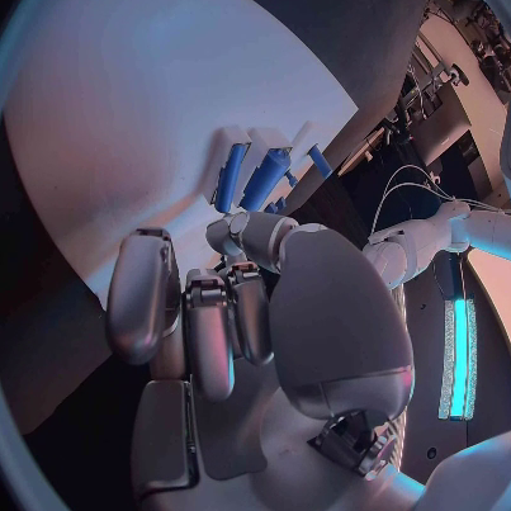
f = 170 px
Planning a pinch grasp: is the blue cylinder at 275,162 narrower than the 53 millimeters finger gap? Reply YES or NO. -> YES
